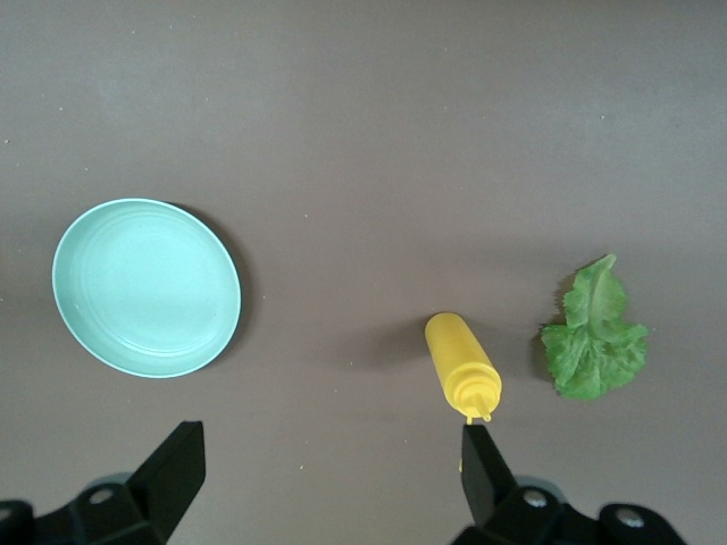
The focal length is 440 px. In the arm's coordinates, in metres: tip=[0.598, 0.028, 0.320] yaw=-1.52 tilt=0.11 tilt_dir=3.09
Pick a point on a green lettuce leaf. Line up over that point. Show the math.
Green lettuce leaf: at (596, 352)
Going straight down, the gripper lands at: (356, 262)
Gap right in the picture ≈ 0.268 m
Gap up in the picture ≈ -0.105 m
Picture right, in the arm's axes = (cos(yaw), sin(yaw)) = (cos(-1.52), sin(-1.52)) = (0.051, -0.999)
Picture up, in the arm's axes = (-sin(yaw), cos(yaw)) = (0.999, 0.051)
Move = gap right × picture right + gap up × picture up = 0.268 × (0.051, -0.999) + (-0.105) × (0.999, 0.051) = (-0.091, -0.273) m
Target = tip + move = (0.598, 0.028) + (-0.091, -0.273) = (0.507, -0.245) m
Distance to move = √((-0.091)² + (-0.273)²) = 0.288 m
Lined up to begin with (within 0.02 m)? 0.288 ≥ 0.02, so no
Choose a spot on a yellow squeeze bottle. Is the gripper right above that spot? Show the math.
Yellow squeeze bottle: at (470, 380)
Going straight down, the gripper lands at: (356, 262)
Gap right in the picture ≈ 0.093 m
Gap up in the picture ≈ -0.068 m
Picture right, in the arm's axes = (cos(yaw), sin(yaw)) = (cos(-1.52), sin(-1.52)) = (0.051, -0.999)
Picture up, in the arm's axes = (-sin(yaw), cos(yaw)) = (0.999, 0.051)
Move = gap right × picture right + gap up × picture up = 0.093 × (0.051, -0.999) + (-0.068) × (0.999, 0.051) = (-0.063, -0.096) m
Target = tip + move = (0.598, 0.028) + (-0.063, -0.096) = (0.535, -0.068) m
Distance to move = √((-0.063)² + (-0.096)²) = 0.115 m
Lined up (within 0.02 m)? 0.115 ≥ 0.02, so no
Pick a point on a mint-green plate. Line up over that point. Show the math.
Mint-green plate: at (148, 284)
Going straight down, the gripper lands at: (356, 262)
Gap right in the picture ≈ -0.229 m
Gap up in the picture ≈ -0.020 m
Picture right, in the arm's axes = (cos(yaw), sin(yaw)) = (cos(-1.52), sin(-1.52)) = (0.051, -0.999)
Picture up, in the arm's axes = (-sin(yaw), cos(yaw)) = (0.999, 0.051)
Move = gap right × picture right + gap up × picture up = -0.229 × (0.051, -0.999) + (-0.020) × (0.999, 0.051) = (-0.032, 0.228) m
Target = tip + move = (0.598, 0.028) + (-0.032, 0.228) = (0.566, 0.256) m
Distance to move = √((-0.032)² + 0.228²) = 0.230 m
Lined up to begin with (within 0.02 m)? 0.230 ≥ 0.02, so no
